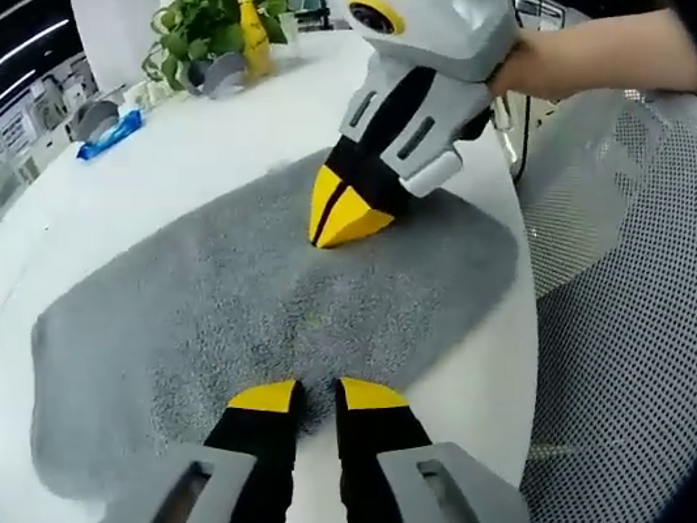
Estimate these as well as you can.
> I'm checking: the white table at pixel (181, 161) further than 60cm from the camera?
no
> Tell me the distance from the camera to the yellow bottle at pixel (255, 34). Roughly is fine. Tell me briefly.
Roughly 41cm.
> In this picture, how far from the camera is pixel (510, 123)? Roughly is fine. Answer in a sentence.
The camera is 87cm from pixel (510, 123).
> What's the range from the camera to pixel (481, 224)? Roughly is fine. Tell me briefly.
19cm from the camera.
> For pixel (168, 263) and pixel (211, 352), which is farther from the camera? Tell me briefly.
pixel (168, 263)
> What's the camera depth reading for the grey towel at pixel (247, 302)? Roughly is fine. Tell me briefly.
Somewhere near 14cm.
> What's farther from the viewpoint: pixel (481, 100) or pixel (364, 200)? Answer in a sentence.
That's pixel (364, 200).
